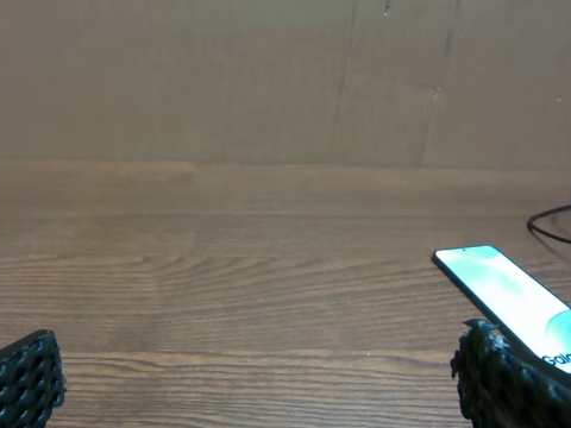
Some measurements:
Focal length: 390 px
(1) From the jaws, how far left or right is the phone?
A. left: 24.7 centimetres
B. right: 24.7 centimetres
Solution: B.
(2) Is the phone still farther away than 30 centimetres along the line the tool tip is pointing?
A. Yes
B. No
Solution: B.
